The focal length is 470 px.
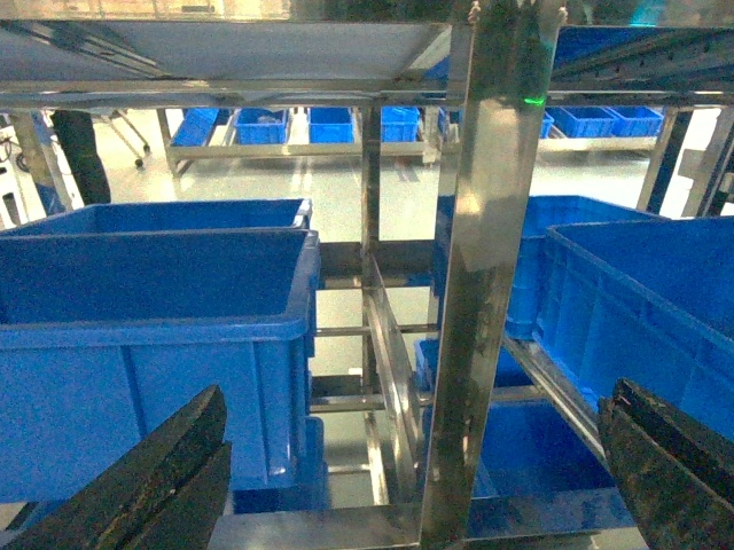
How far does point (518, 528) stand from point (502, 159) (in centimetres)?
33.1

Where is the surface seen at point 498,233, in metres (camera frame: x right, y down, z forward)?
(0.063, -0.028, 0.244)

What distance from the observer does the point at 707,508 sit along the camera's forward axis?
7.4cm

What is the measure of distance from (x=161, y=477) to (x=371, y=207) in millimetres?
958

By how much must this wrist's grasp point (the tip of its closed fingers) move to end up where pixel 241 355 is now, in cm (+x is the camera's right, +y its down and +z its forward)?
(-11.7, 3.2, 26.6)

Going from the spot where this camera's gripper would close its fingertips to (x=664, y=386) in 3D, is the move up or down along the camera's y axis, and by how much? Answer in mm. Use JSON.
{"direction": "down", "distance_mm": 68}

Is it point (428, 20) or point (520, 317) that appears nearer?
point (428, 20)

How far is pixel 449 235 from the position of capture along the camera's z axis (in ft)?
0.82

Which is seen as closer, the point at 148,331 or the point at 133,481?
the point at 133,481

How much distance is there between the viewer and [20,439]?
38.4cm

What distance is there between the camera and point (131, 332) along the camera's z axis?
34.4cm

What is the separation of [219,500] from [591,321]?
0.52 meters

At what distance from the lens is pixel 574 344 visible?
22.88 inches

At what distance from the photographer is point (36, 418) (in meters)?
0.38

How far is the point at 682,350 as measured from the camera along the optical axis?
0.39 meters

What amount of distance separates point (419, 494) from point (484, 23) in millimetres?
331

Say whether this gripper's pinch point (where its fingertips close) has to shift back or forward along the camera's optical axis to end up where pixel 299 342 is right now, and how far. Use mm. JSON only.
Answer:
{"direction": "forward", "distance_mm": 295}

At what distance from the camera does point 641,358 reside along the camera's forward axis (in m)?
0.45

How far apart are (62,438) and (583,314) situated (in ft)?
1.78

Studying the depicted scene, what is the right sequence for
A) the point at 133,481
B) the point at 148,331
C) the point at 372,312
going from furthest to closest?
the point at 372,312 > the point at 148,331 > the point at 133,481

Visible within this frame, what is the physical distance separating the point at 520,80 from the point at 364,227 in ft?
2.76

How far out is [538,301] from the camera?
2.174 feet

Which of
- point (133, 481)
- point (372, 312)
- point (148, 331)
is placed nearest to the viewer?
point (133, 481)

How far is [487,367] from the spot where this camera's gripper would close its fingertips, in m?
0.20

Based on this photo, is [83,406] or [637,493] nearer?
[637,493]

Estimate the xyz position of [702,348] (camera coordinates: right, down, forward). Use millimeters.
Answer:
(259, 50, 369)

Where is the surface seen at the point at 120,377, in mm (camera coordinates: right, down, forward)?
(-202, 71, 362)
